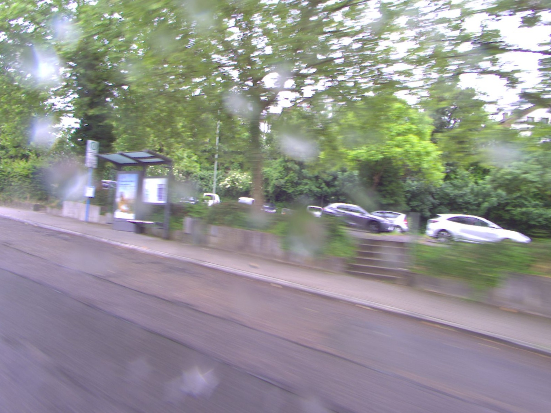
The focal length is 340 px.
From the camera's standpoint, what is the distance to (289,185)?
3878cm

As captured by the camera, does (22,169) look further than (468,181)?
No

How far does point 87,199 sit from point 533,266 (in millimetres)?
17071

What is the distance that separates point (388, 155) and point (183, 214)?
1497cm

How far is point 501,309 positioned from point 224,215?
813cm

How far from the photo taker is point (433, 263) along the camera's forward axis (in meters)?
8.29

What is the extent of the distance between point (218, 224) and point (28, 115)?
433 inches

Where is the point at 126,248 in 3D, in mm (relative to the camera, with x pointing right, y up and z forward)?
(-4570, -1250, 10354)

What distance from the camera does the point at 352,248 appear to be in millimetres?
9793

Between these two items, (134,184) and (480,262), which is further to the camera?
(134,184)

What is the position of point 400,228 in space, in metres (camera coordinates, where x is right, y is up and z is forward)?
(8.72, -1.50, 23.72)

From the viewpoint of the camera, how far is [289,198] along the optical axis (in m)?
40.2

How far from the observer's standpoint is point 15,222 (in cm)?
1399

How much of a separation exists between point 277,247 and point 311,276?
6.64ft

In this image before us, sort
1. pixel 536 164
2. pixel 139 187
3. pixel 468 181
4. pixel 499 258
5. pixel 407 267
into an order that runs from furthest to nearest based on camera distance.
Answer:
pixel 468 181 → pixel 536 164 → pixel 139 187 → pixel 407 267 → pixel 499 258

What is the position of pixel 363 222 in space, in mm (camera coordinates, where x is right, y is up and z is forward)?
(5119, -928, 19724)

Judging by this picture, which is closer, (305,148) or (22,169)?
(305,148)

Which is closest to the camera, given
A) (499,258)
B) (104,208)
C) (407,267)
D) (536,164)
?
(499,258)

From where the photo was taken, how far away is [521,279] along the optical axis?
706 centimetres

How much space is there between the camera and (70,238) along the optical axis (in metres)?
11.3

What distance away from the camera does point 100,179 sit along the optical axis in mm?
16308

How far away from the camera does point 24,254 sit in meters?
7.83

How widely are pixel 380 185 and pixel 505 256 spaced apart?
19.3 m
